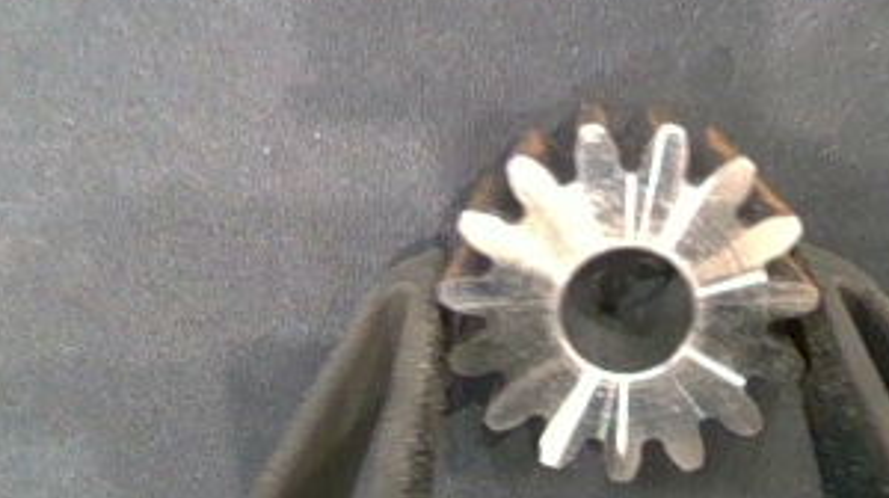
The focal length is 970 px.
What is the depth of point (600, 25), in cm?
12.0
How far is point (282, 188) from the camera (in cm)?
13.0
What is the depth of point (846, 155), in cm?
12.3
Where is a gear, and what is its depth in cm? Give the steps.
Position in the image: (632, 291)
Edges: (576, 455), (680, 128)
Apparent span = √((680 - 576)² + (455 - 128)²) = 343 px
Physical span ≈ 3.9 cm
Depth = focal length × physical span / apparent span = 970 × 3.9 / 343 = 11.0 cm
